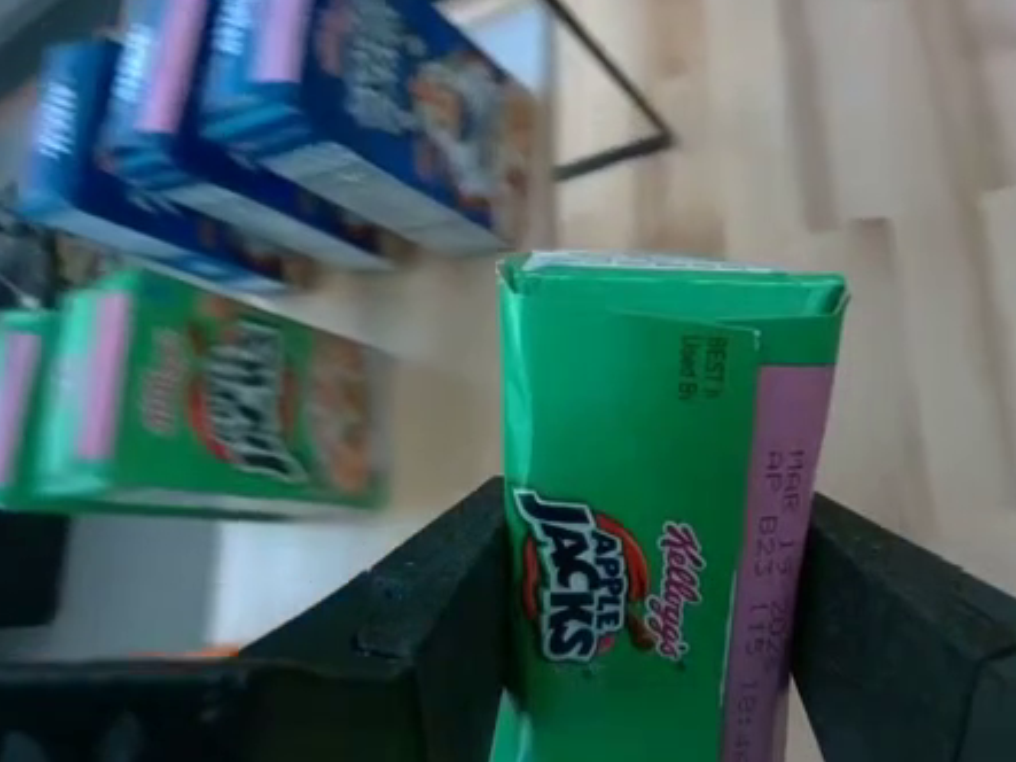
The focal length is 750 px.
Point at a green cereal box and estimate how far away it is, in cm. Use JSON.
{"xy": [668, 350], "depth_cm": 8.1}
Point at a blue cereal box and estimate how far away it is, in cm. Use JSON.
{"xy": [356, 97], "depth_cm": 23.8}
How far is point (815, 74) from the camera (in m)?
0.423
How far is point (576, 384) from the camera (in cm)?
8.3
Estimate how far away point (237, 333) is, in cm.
27.3
